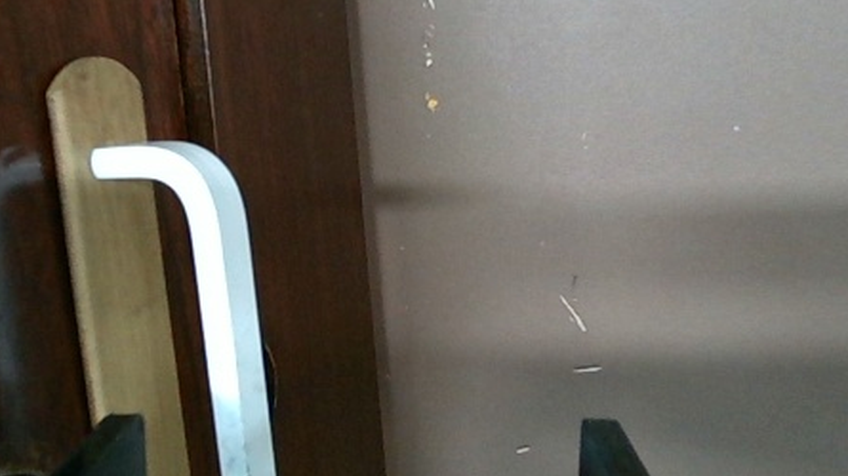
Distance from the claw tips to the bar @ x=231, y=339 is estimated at 3.7 cm.
